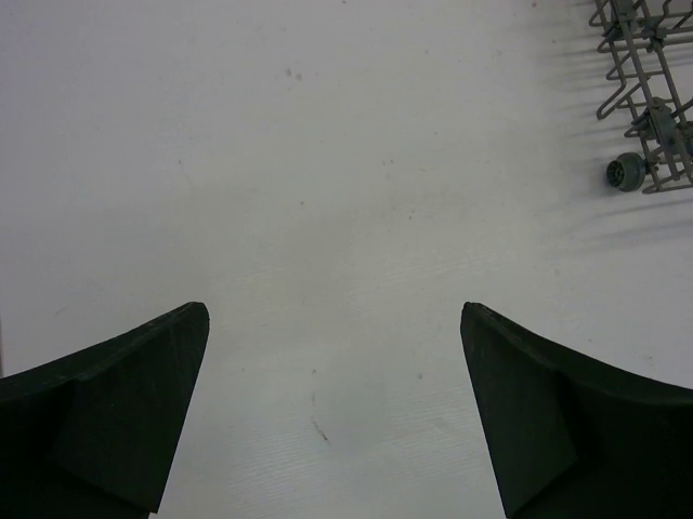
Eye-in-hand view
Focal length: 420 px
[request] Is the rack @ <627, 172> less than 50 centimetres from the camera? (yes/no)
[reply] Yes
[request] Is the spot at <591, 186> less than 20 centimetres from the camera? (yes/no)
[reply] No
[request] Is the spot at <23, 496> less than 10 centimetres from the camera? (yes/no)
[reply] Yes
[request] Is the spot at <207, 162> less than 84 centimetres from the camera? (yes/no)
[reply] Yes
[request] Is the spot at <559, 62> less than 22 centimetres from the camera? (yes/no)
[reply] No
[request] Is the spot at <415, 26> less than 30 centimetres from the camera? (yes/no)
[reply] No
